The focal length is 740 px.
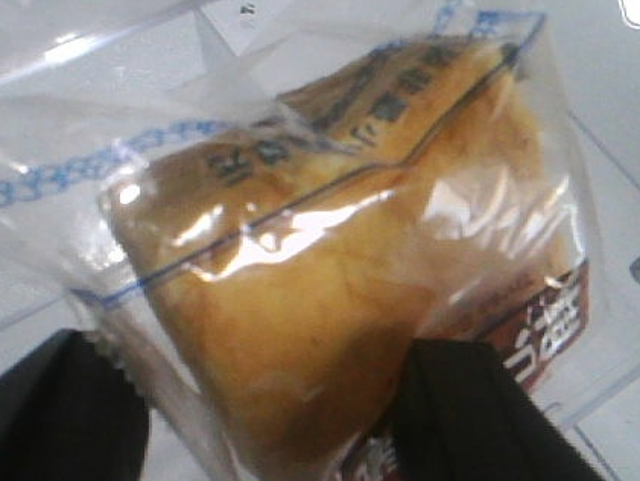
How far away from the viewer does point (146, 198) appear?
0.106 metres

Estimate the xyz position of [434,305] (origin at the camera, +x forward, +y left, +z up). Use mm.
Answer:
(123, -18, -10)

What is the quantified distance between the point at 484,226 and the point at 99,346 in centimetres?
6.5

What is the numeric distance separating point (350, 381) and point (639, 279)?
0.814 feet

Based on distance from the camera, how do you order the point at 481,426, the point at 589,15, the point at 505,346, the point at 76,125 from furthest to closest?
the point at 589,15 > the point at 76,125 > the point at 505,346 > the point at 481,426

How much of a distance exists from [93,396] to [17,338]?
190 millimetres

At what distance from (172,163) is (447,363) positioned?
5.0 cm

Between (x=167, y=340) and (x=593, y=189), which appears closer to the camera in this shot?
(x=167, y=340)

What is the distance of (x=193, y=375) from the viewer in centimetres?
10.6

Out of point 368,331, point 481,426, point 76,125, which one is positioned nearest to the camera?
point 481,426

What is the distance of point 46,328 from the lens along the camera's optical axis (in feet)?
0.896

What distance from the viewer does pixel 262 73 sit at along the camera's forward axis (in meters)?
0.340

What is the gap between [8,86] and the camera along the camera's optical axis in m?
0.316

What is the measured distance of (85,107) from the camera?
317 millimetres

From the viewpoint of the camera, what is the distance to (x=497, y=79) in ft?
0.431

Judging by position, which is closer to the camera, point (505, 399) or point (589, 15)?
point (505, 399)

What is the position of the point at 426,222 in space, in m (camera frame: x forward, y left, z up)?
(0.120, -0.017, 0.003)

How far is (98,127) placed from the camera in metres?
0.314

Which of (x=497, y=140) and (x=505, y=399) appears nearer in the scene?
(x=505, y=399)

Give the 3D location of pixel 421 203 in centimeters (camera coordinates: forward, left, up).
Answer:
(11.9, -1.6, 0.6)

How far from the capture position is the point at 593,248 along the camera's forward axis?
13.02 inches

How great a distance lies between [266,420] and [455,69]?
66mm

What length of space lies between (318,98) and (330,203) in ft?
0.087
